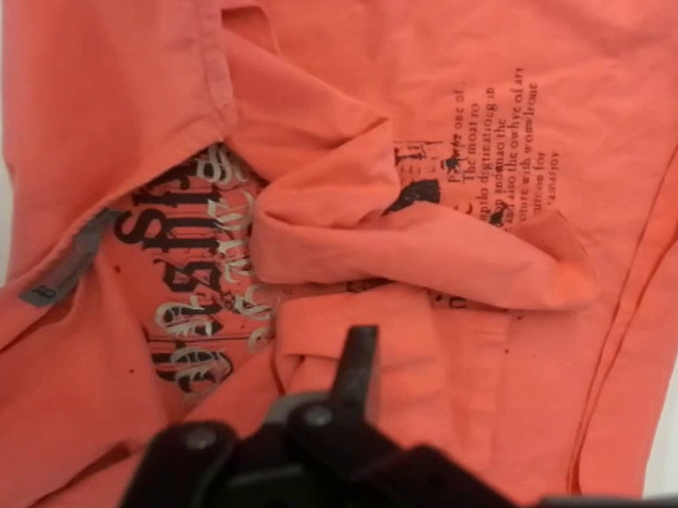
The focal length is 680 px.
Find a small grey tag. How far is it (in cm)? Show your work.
Position in the image: (59, 279)
Edges: (34, 305), (119, 211)
Apparent size = sqrt((119 - 34)^2 + (305 - 211)^2) = 127 px
Actual size: about 6.1 cm
Distance = focal length * actual size / apparent size = 680 * 6.1 / 127 = 32.7 cm
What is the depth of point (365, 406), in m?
0.126
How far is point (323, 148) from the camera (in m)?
0.355
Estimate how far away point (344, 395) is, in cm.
12.4
